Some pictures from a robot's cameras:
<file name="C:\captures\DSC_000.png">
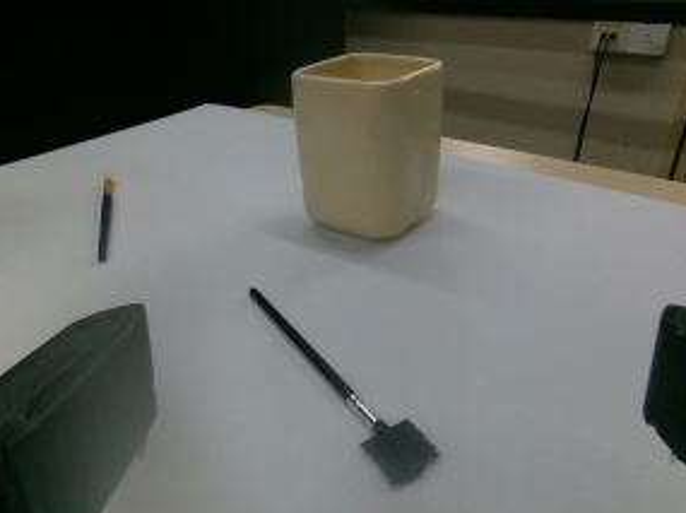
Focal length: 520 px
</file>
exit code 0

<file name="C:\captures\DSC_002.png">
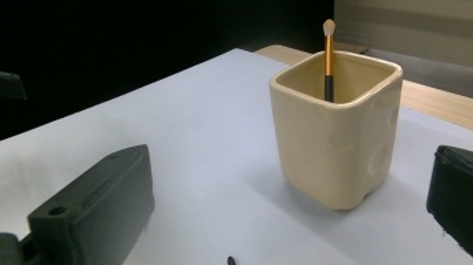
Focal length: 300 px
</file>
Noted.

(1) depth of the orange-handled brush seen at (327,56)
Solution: Approx. 26.2 cm.
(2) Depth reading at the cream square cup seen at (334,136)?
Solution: Approx. 20.5 cm.
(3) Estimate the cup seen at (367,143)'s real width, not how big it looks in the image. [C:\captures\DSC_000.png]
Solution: Approx. 9.6 cm.
